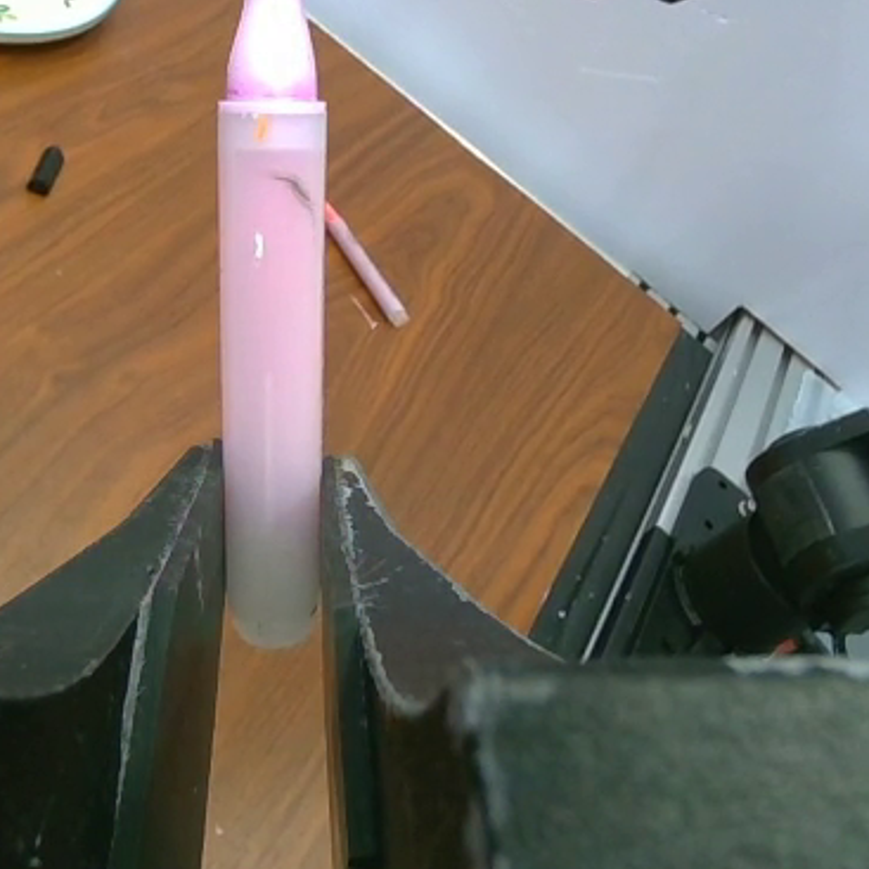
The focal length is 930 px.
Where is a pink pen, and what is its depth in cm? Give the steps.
Pixel: (271, 138)
Opposite edges: (221, 275), (323, 275)
Size in the image = 323 − 221 = 102 px
Actual size ≈ 1.4 cm
Depth = focal length × actual size / size in the image = 930 × 1.4 / 102 = 12.8 cm
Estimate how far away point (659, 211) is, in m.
0.732
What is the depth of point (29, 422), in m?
0.418
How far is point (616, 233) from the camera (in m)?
0.761
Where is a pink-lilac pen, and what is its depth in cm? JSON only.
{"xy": [349, 240], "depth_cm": 57.9}
